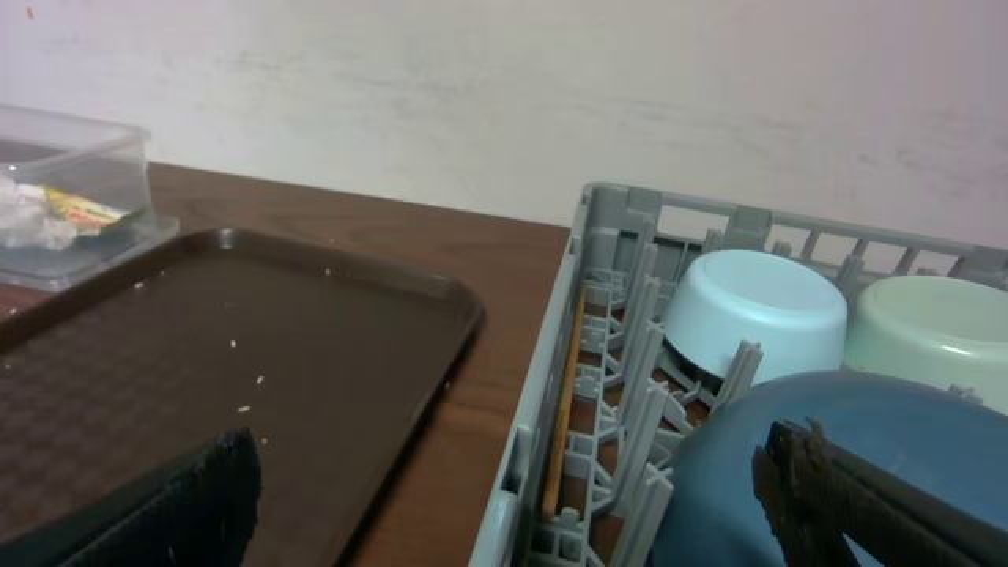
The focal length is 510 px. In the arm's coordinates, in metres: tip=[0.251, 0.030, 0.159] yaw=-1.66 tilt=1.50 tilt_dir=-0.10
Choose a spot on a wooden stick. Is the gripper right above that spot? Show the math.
Wooden stick: pixel (552, 495)
Where the gripper would land: below the image
Gap right in the image ≈ 0.036 m
Gap up in the image ≈ 0.111 m
Image right, in the arm's axes = (cos(yaw), sin(yaw)) = (cos(-1.66), sin(-1.66)) = (-0.089, -0.996)
Image up, in the arm's axes = (-sin(yaw), cos(yaw)) = (0.996, -0.089)
Move = gap right × image right + gap up × image up = 0.036 × (-0.089, -0.996) + 0.111 × (0.996, -0.089) = (0.107, -0.046) m
Target = tip + move = (0.251, 0.030) + (0.107, -0.046) = (0.358, -0.016) m
Distance to move = √(0.107² + (-0.046)²) = 0.116 m
Lined up (within 0.02 m)? 0.116 ≥ 0.02, so no
